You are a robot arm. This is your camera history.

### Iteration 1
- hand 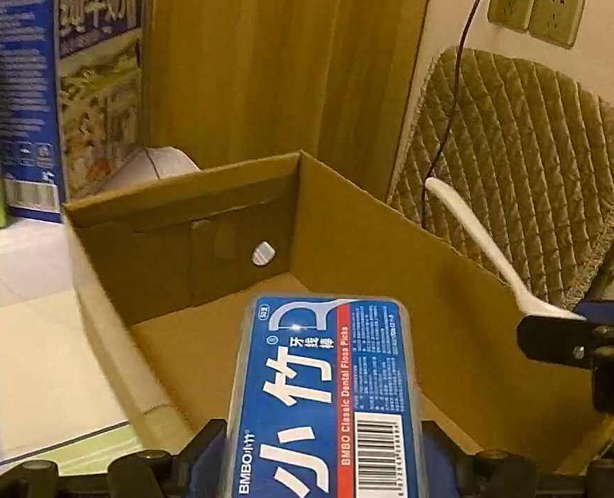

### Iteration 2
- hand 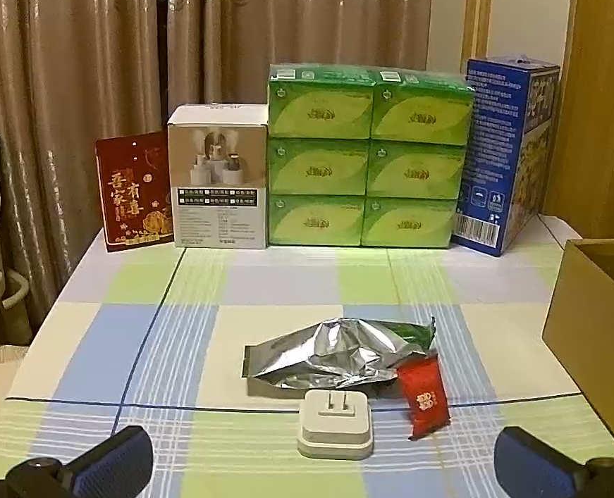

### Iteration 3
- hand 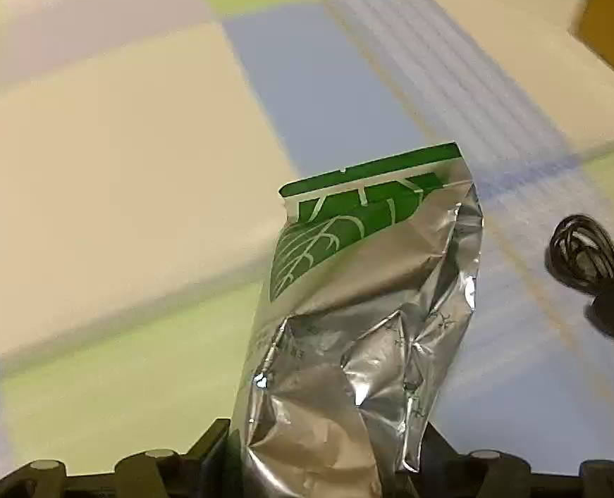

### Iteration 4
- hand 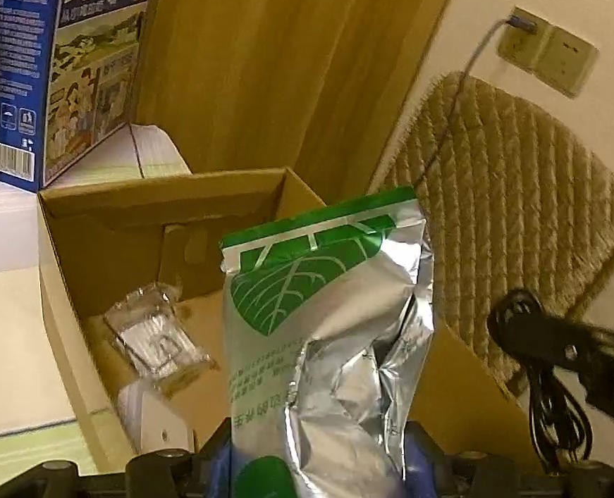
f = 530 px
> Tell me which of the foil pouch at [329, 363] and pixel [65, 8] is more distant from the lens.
Between pixel [65, 8] and the foil pouch at [329, 363], the one that lies farther from the camera is pixel [65, 8].
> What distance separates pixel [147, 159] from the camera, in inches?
The camera is separated from pixel [147, 159] by 25.9in.
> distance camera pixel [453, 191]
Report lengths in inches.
Pixel [453, 191] lies at roughly 32.5in from the camera.
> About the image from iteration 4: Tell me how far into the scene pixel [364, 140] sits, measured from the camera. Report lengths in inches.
The camera depth at pixel [364, 140] is 39.4in.
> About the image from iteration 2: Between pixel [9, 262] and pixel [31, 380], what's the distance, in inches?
The estimated distance from pixel [31, 380] to pixel [9, 262] is 54.8in.
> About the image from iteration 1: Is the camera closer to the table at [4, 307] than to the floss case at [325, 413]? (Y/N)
N
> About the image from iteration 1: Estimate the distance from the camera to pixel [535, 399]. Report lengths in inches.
The estimated depth of pixel [535, 399] from the camera is 12.4in.
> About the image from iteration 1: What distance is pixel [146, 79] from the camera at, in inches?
Pixel [146, 79] has a depth from the camera of 27.3in.
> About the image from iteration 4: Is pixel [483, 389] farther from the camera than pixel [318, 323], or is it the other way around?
Of the two, pixel [483, 389] and pixel [318, 323], the farther is pixel [483, 389].
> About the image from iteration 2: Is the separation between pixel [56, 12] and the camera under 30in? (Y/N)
N
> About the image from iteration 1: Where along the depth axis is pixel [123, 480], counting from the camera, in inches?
By my estimate, pixel [123, 480] is 3.3in from the camera.
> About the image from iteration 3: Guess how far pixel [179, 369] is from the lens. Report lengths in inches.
The range from the camera to pixel [179, 369] is 7.2in.
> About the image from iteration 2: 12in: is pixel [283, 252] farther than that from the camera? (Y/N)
Y
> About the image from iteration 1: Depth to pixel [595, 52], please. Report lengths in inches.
Along the camera's viewing axis, pixel [595, 52] is 25.8in out.
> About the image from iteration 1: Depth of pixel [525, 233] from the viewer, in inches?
The depth of pixel [525, 233] is 29.4in.
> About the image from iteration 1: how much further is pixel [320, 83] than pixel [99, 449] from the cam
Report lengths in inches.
The additional distance from the camera to pixel [320, 83], beyond pixel [99, 449], is 21.0in.
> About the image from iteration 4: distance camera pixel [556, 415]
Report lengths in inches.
The camera depth at pixel [556, 415] is 7.8in.
